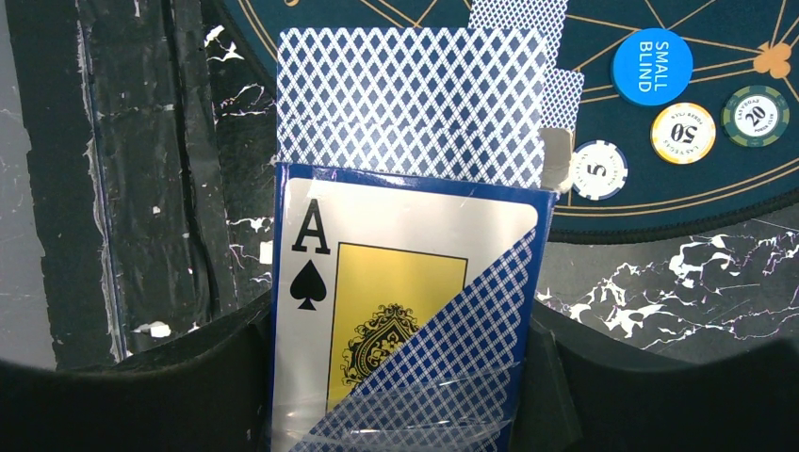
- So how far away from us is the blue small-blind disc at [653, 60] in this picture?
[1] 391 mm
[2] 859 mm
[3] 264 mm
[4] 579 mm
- 3
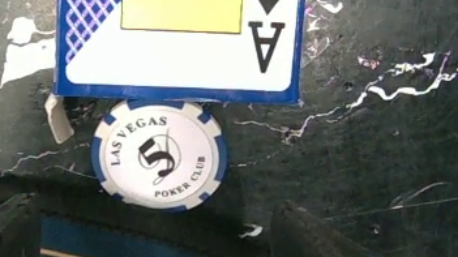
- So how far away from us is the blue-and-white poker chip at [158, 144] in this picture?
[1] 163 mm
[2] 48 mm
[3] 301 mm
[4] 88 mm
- 1
